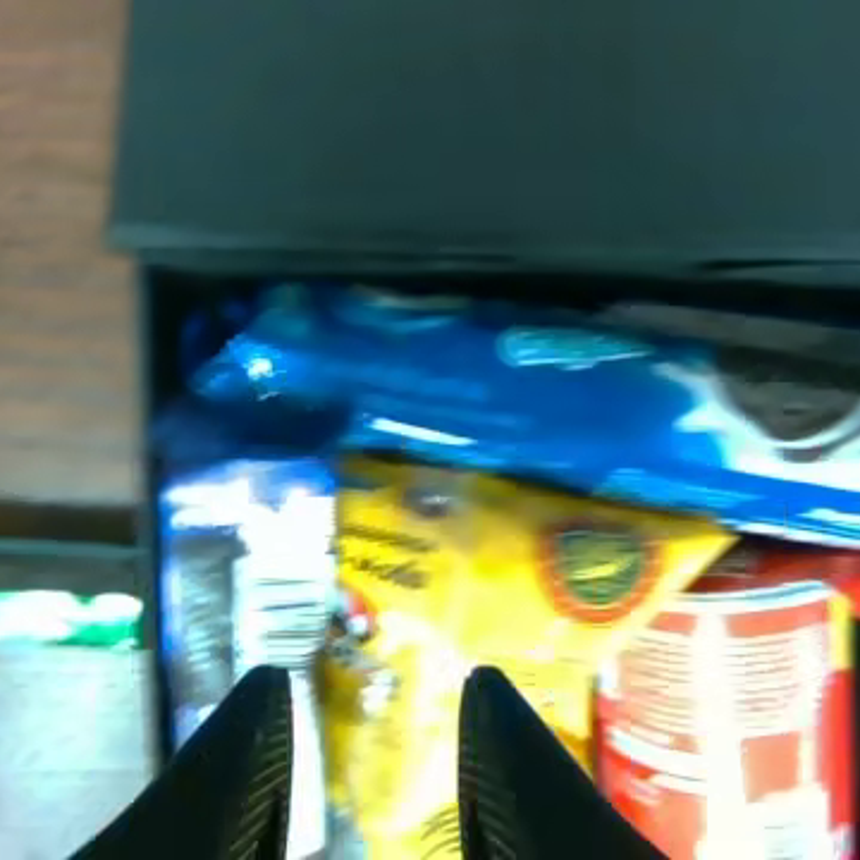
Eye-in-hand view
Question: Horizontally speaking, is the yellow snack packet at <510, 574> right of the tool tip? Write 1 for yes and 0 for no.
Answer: 1

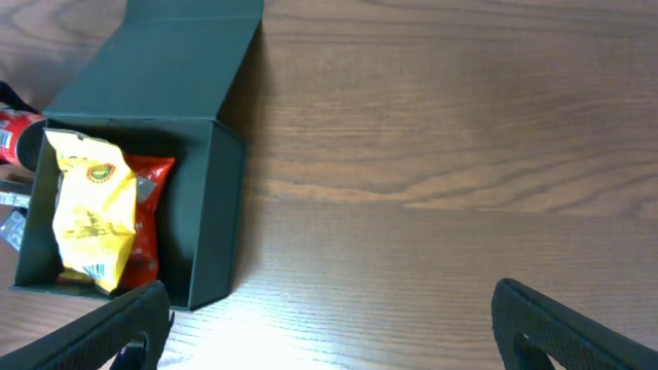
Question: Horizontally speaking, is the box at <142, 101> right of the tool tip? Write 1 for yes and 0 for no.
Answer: 0

